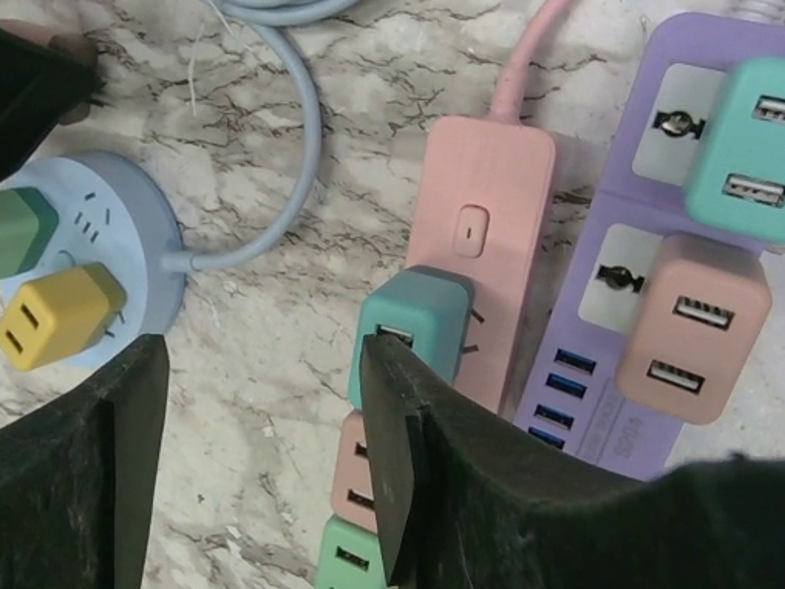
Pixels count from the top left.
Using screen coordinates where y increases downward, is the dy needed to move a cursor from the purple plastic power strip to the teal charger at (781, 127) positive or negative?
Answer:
negative
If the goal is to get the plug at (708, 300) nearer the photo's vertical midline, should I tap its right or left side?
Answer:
right
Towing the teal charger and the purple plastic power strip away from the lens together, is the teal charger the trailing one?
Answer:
yes
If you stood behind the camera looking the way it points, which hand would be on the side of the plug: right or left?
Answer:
right
